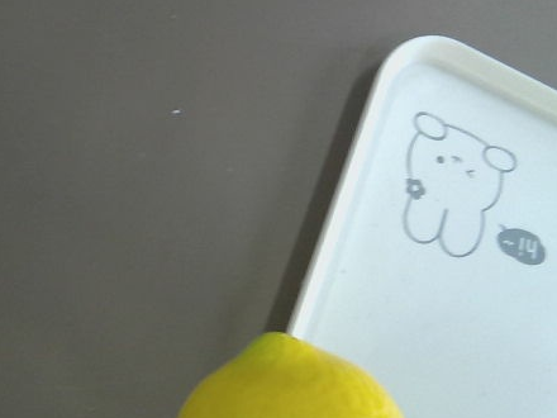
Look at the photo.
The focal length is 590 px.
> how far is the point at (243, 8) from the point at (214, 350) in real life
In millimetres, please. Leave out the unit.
157
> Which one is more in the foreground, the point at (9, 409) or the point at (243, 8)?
point at (9, 409)
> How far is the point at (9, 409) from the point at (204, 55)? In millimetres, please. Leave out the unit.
167
